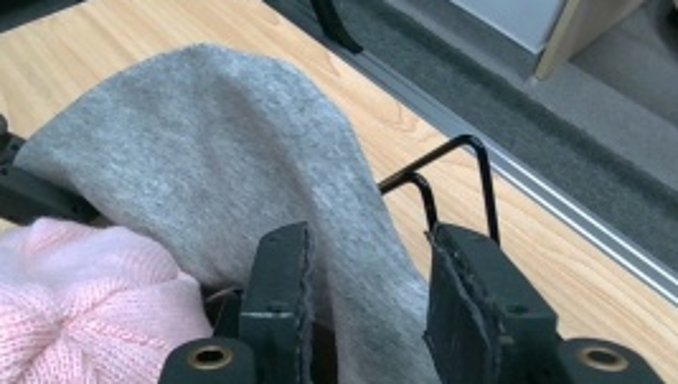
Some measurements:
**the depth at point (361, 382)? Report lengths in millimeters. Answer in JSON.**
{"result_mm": 120}

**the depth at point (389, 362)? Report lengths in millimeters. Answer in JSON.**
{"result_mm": 120}

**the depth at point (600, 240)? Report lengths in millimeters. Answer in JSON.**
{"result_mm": 1128}

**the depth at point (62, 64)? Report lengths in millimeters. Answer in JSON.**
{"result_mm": 447}

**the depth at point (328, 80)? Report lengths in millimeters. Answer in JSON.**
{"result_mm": 466}

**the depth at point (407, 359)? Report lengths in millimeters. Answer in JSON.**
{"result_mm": 120}

